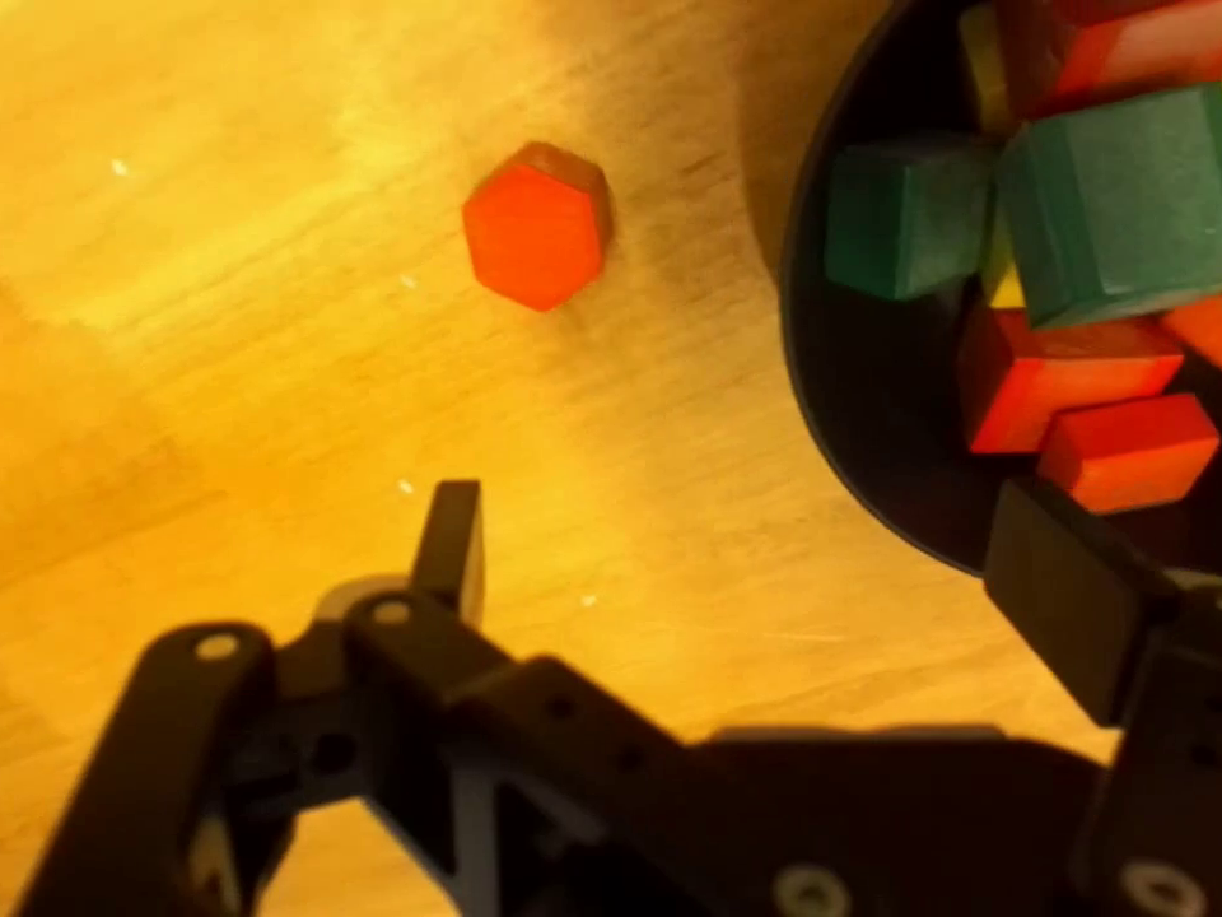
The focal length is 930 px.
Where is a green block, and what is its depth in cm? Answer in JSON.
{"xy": [1127, 199], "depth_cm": 18.2}
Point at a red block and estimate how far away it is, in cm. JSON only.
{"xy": [1036, 373], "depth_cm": 22.4}
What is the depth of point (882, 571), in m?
0.310
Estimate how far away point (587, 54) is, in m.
0.245
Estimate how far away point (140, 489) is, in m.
0.328
